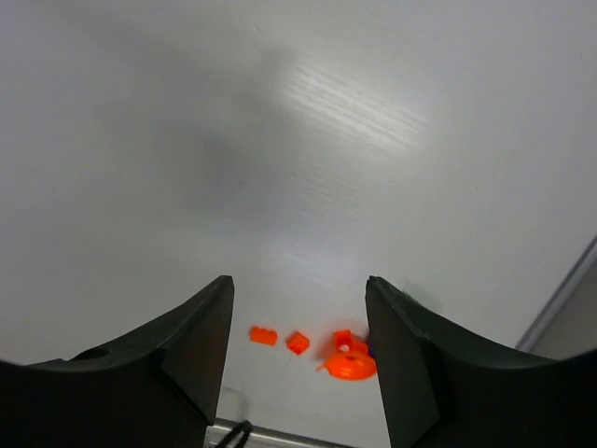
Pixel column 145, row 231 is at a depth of 29 centimeters.
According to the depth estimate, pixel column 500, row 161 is 29 centimeters from the camera.
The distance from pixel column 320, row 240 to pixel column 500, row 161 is 16 centimeters.
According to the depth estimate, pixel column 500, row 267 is 33 centimeters from the camera.
